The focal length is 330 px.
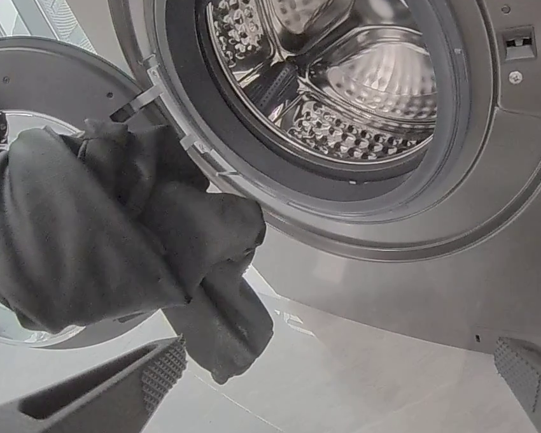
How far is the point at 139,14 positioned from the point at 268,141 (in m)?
0.221

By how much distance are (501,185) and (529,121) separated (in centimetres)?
6.2

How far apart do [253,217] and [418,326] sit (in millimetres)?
360

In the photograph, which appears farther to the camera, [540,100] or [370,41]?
[370,41]

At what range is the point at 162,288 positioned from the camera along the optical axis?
202mm

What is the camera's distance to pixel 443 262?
12.38 inches

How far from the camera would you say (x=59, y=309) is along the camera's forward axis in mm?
161

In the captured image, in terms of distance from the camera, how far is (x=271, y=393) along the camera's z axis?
58.3 centimetres

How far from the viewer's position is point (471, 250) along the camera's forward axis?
0.277 metres

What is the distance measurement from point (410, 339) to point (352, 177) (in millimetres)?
320

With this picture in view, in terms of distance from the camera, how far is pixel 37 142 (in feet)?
0.609

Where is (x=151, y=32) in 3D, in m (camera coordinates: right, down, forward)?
(-0.138, -0.197, 0.327)

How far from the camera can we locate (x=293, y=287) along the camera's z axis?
0.632m

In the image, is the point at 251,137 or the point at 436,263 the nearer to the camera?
the point at 436,263

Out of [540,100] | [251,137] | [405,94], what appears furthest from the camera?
[405,94]

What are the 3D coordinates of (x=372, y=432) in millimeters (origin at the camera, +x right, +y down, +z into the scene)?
(140, 333, 445)

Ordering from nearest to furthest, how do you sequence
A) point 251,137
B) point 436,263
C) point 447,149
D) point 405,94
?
point 447,149 → point 436,263 → point 251,137 → point 405,94

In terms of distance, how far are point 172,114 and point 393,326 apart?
46.7 centimetres

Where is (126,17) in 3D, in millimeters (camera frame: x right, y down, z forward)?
(-174, -222, 332)

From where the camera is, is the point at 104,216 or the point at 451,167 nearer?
the point at 104,216

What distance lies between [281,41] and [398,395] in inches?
25.25

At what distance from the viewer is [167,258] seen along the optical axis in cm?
21.6

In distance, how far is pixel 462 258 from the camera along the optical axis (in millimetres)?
293
